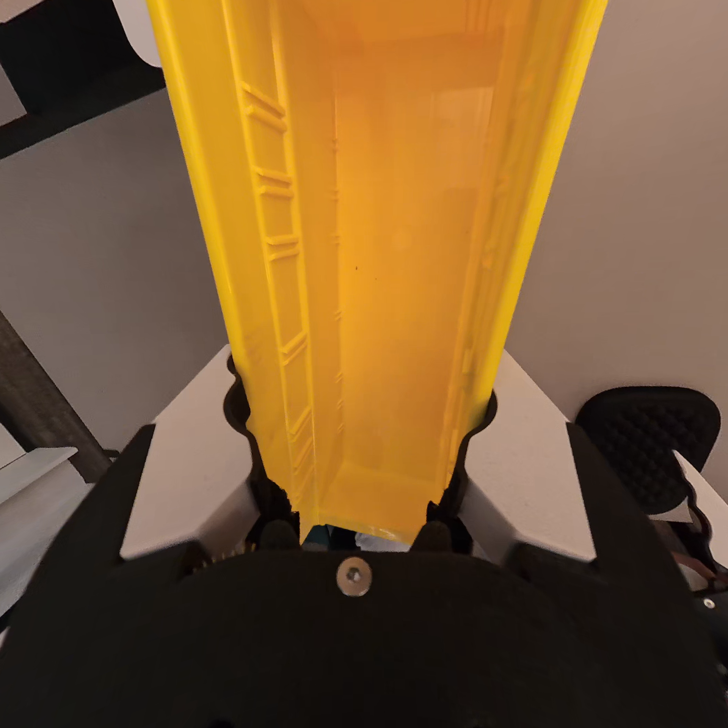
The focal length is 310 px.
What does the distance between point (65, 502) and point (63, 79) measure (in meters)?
2.810

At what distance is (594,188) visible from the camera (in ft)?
0.863

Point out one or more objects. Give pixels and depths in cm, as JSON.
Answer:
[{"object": "long yellow bin", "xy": [394, 255], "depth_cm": 18.0}]

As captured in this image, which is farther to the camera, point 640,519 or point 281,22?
point 281,22

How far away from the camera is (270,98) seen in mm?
114

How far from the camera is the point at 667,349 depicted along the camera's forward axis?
30.8 centimetres

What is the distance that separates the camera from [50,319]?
1.592 ft

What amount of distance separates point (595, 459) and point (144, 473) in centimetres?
10.8

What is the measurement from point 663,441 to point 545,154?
0.413 meters

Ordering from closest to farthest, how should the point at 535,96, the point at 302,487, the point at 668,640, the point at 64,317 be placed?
the point at 668,640
the point at 535,96
the point at 302,487
the point at 64,317

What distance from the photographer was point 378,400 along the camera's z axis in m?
0.227

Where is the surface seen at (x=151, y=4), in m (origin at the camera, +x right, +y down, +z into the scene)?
(-0.051, -0.086, 0.073)

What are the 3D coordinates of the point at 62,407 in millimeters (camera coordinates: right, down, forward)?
(-1846, 266, 1871)

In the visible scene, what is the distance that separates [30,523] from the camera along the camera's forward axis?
194.1cm

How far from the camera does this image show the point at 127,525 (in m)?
0.061

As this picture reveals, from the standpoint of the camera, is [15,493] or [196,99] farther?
[15,493]

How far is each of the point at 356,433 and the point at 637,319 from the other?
0.984 feet

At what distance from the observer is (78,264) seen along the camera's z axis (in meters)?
0.422
